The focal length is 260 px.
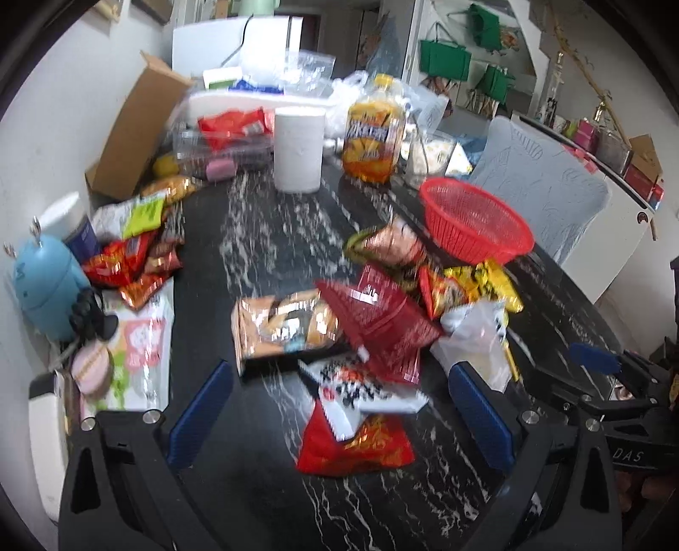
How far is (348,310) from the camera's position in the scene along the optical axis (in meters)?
0.165

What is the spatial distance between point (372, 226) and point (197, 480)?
33.9 centimetres

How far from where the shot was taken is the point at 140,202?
0.278 m

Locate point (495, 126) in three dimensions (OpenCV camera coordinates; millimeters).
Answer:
(495, -504, 594)

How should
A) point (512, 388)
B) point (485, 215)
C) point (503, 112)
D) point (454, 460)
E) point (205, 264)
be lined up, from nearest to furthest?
point (454, 460) → point (512, 388) → point (205, 264) → point (485, 215) → point (503, 112)

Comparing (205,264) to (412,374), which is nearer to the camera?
(412,374)

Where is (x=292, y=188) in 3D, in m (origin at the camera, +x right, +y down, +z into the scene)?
(-0.072, -0.153, 0.384)

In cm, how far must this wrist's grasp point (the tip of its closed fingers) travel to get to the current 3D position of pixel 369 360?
3.9

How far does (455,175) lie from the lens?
51.8 centimetres

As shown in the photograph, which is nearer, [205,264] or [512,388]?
[512,388]

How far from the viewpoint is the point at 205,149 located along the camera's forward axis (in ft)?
1.236

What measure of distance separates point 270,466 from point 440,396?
141 millimetres

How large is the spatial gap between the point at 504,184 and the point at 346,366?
756 mm

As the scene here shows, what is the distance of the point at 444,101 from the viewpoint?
557 mm

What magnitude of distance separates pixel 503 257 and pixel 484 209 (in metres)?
0.139

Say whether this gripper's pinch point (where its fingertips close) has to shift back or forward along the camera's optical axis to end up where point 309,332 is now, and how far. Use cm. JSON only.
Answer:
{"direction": "forward", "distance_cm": 6.2}

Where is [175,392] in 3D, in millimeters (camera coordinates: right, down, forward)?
(-127, 82, 162)

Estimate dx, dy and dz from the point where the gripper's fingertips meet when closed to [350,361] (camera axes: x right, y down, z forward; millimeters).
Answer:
(9, 20, 54)

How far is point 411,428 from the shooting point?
0.555 feet

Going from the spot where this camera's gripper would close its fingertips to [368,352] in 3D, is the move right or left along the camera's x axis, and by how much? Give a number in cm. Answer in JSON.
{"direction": "right", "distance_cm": 1.9}

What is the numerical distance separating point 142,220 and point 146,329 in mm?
146

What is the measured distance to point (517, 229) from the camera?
31.3 cm

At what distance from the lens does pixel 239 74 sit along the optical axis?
511 millimetres

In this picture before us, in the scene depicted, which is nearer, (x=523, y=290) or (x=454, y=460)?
(x=454, y=460)

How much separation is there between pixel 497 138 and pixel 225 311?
0.860 meters

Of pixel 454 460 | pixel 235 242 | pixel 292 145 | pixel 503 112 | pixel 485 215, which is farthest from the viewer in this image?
pixel 503 112

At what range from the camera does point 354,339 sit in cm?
16.3
